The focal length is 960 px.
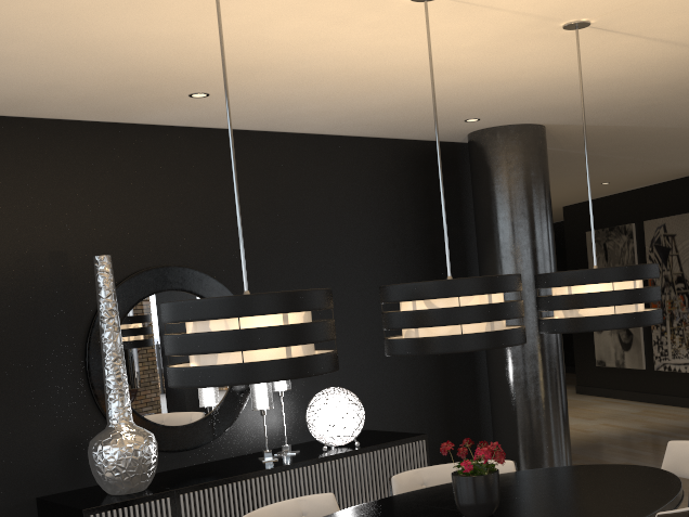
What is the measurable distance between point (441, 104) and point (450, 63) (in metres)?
0.99

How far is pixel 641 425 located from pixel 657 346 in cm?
177

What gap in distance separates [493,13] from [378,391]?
3.16 meters

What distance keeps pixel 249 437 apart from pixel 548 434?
212cm

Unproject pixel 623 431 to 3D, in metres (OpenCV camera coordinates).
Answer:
(2.96, 1.83, 9.87)

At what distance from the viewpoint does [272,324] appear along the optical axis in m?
2.86

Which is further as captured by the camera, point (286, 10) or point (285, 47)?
point (285, 47)

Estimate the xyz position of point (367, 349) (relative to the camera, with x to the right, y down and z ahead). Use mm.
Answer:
(158, 614, 6430)

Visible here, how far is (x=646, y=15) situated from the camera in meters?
4.15

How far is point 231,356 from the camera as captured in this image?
284 centimetres

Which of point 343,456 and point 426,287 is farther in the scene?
point 343,456

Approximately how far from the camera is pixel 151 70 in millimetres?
4444

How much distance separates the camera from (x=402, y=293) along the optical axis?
11.2 ft

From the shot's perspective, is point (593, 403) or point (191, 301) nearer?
point (191, 301)

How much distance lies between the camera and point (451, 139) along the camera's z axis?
701 centimetres

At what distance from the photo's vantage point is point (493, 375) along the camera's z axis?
21.9 feet

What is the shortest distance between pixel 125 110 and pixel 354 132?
5.67ft

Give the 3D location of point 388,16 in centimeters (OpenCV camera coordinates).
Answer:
(18, -95, 389)

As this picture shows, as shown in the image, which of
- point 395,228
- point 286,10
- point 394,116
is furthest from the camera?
point 395,228

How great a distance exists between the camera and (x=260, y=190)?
602 centimetres

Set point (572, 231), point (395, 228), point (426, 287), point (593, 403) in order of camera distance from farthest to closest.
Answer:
point (572, 231) > point (593, 403) > point (395, 228) > point (426, 287)

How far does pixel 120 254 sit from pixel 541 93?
2.57 meters

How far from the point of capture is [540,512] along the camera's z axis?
3.52m
